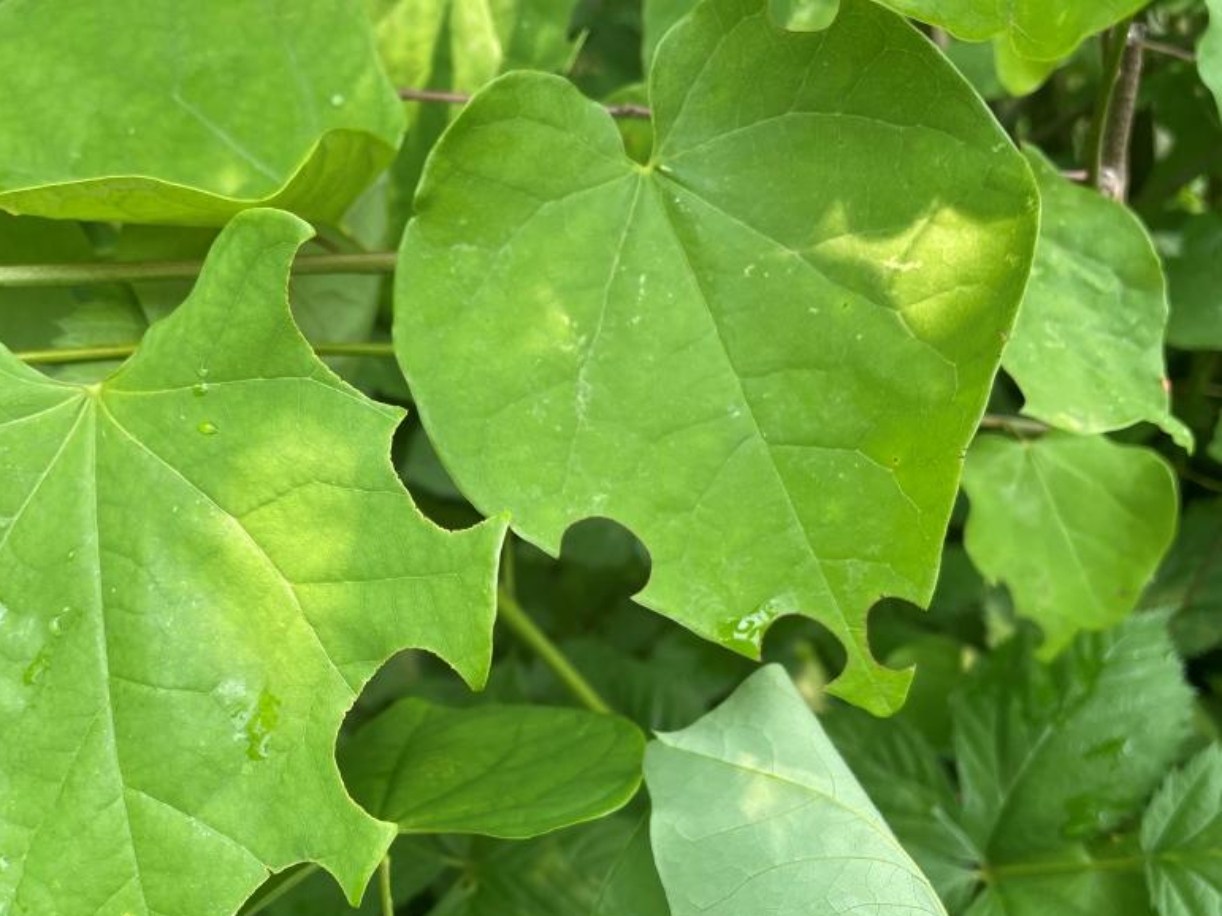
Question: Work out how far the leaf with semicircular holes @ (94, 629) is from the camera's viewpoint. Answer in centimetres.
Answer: 19.8 centimetres

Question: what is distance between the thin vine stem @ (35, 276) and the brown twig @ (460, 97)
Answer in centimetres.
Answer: 6.9 centimetres

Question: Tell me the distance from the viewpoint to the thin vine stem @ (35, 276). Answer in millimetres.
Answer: 225 millimetres

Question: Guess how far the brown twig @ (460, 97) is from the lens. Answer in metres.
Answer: 0.249 metres

